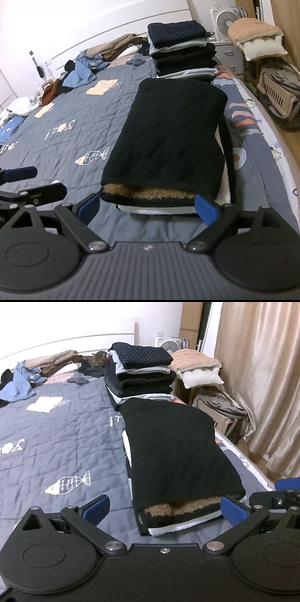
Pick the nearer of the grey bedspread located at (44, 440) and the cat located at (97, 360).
The grey bedspread
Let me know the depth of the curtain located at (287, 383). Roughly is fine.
72cm
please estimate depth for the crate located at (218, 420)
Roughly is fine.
119cm
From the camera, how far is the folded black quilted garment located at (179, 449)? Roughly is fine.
37cm
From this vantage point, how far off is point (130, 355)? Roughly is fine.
65cm
